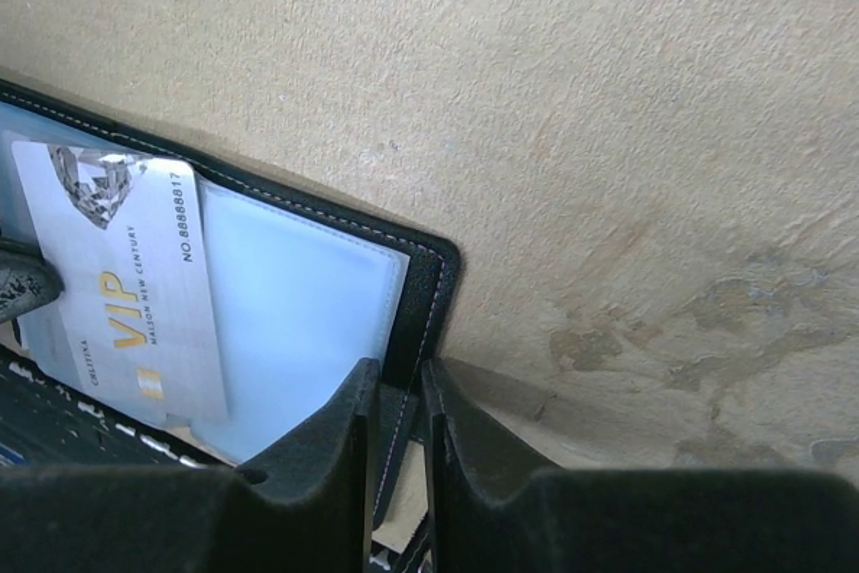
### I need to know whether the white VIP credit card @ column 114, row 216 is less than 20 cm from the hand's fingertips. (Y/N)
Y

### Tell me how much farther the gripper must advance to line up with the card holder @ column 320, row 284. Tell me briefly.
1.5 cm.

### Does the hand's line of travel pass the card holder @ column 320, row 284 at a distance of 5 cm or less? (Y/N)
Y

